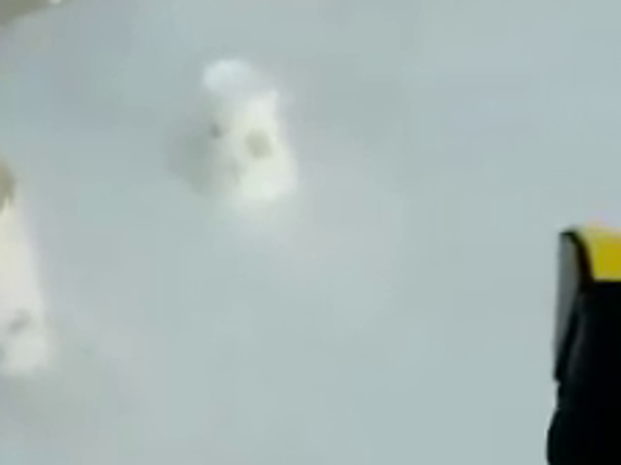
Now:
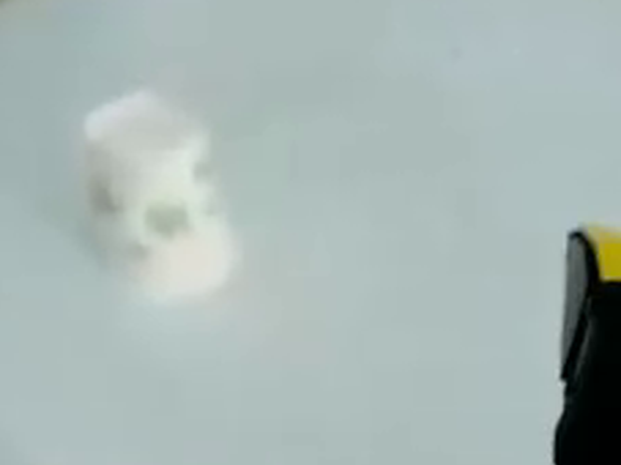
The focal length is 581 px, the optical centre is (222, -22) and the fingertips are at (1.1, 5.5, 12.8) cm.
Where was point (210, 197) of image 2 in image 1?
[263, 180]
